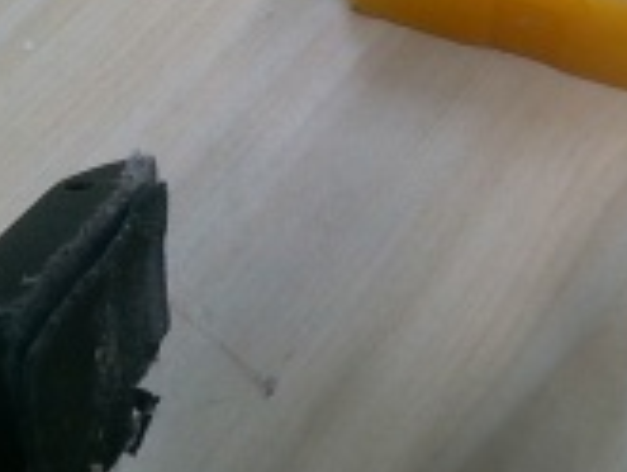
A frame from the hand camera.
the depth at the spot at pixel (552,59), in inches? 5.9
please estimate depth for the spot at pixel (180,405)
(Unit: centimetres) 14.6
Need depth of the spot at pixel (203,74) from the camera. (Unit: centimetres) 16.3
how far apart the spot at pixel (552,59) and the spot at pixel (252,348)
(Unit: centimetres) 7.6
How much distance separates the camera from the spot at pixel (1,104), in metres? 0.167
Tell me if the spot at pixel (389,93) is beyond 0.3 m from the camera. no
